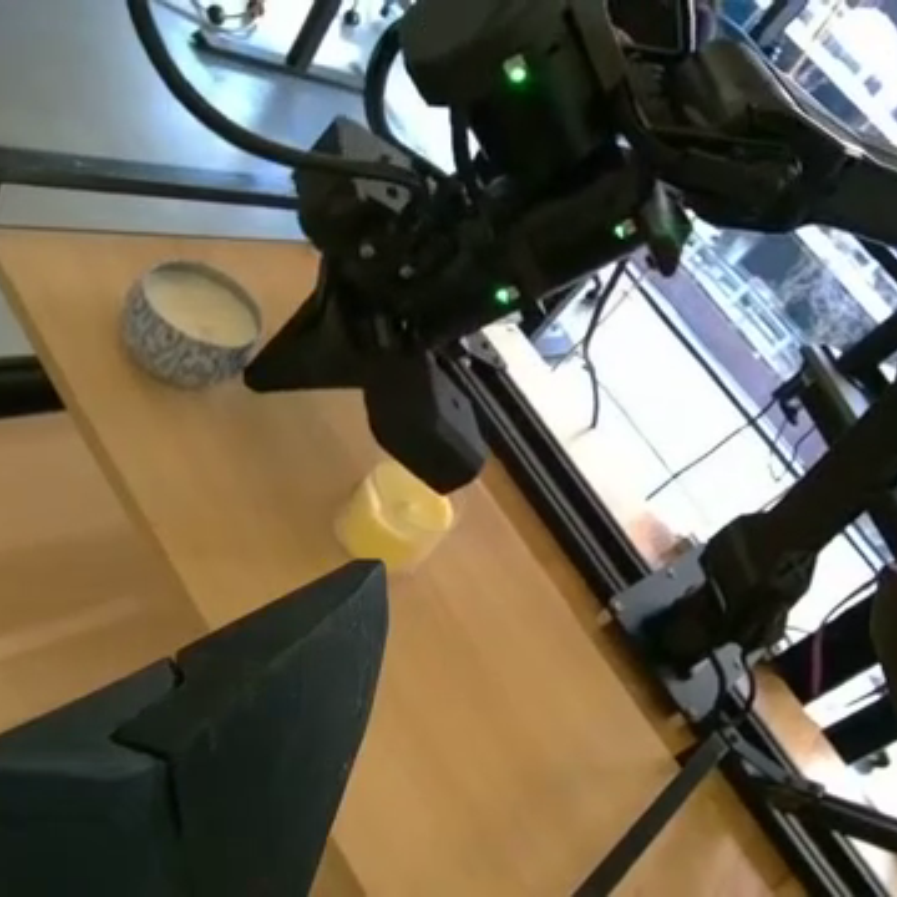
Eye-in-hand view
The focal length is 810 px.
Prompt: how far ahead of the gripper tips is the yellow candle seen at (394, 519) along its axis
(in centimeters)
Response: 25.1 centimeters

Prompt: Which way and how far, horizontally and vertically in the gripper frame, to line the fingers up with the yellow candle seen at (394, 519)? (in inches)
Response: 3.4 inches to the left, 4.0 inches down

